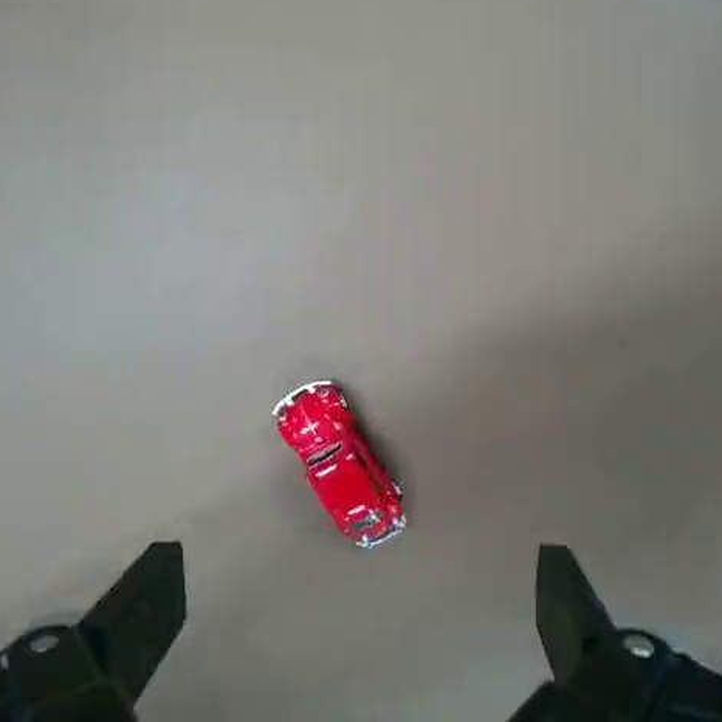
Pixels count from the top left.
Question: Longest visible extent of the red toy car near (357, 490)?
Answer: 0.116 metres, roughly.

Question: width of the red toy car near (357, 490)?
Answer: It measures about 0.043 metres.

